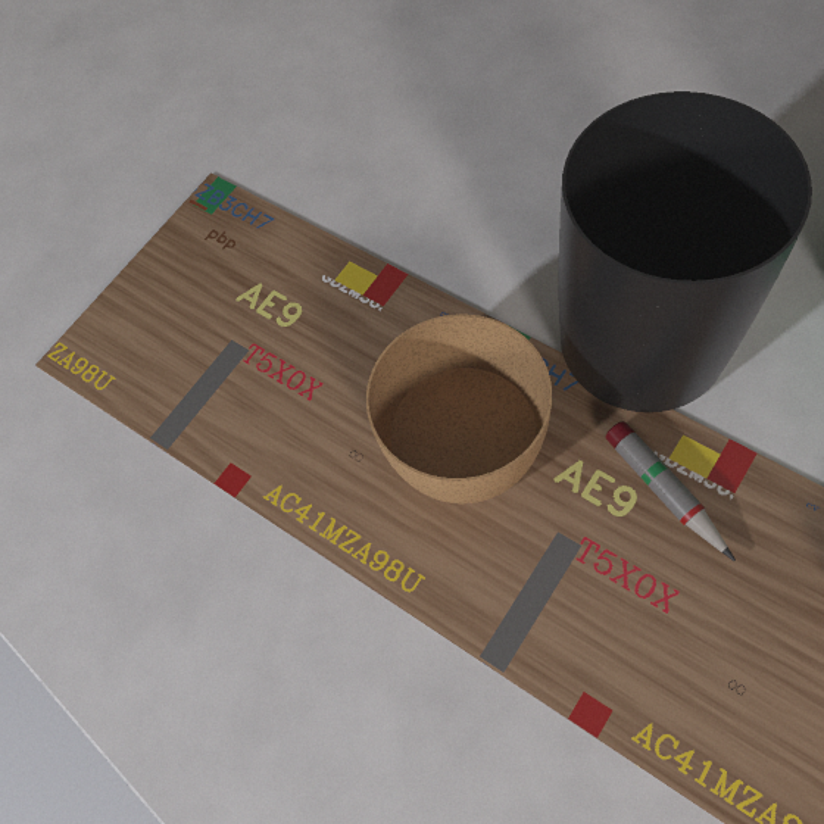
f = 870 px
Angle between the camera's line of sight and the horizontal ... 64 deg
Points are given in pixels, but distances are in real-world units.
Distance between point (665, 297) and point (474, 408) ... 18 centimeters
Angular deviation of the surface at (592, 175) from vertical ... 1 deg
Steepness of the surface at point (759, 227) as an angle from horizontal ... 88 deg
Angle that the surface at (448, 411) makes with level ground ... 0 deg
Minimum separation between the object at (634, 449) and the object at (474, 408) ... 4 centimeters
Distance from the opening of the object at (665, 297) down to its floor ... 16 centimeters
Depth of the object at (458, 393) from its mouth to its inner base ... 6 centimeters
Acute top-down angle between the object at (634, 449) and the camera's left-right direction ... 55 deg
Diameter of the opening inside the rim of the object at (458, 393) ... 11 centimeters
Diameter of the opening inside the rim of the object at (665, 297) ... 12 centimeters
